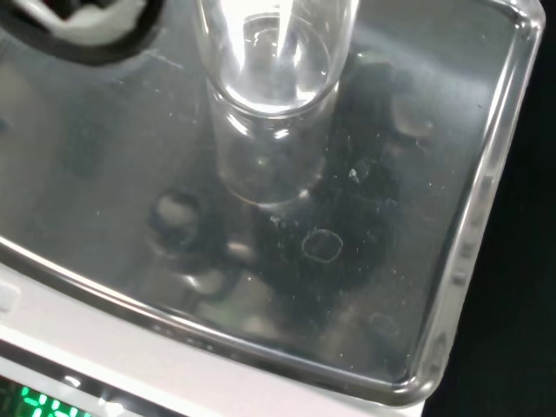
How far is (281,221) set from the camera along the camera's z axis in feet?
0.568

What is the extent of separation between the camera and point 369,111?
0.606ft

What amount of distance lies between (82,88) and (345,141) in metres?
0.092

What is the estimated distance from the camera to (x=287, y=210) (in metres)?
0.174

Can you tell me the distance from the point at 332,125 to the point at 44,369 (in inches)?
4.93

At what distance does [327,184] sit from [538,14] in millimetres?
101

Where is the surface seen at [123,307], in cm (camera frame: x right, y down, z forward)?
(-4.8, 3.0, 16.4)

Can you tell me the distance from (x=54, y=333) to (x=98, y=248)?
0.102 feet

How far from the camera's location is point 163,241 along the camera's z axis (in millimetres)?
170

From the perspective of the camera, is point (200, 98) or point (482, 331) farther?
point (482, 331)

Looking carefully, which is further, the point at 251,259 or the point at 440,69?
the point at 440,69

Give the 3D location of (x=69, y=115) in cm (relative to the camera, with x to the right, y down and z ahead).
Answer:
(-7.1, -3.2, 18.1)

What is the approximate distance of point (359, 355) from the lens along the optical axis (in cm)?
16.0

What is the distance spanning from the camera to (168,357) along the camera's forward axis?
0.167 m

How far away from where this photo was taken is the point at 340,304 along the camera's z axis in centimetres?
16.5

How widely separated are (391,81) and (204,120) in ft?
0.220

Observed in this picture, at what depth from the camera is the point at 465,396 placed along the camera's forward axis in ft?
0.737

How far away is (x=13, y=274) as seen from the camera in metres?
0.172

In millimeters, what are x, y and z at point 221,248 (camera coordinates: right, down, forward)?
(-19, 12, 170)

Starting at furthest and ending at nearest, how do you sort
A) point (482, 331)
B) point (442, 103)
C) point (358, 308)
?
point (482, 331)
point (442, 103)
point (358, 308)

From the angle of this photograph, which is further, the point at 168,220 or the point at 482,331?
the point at 482,331

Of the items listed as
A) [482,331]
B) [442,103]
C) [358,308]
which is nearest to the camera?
[358,308]

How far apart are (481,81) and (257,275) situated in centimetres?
10.5
